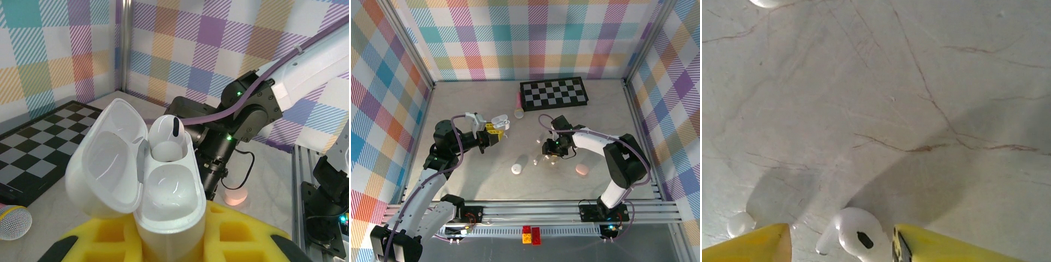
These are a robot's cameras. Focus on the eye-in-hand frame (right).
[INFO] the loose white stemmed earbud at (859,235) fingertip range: 15 millimetres
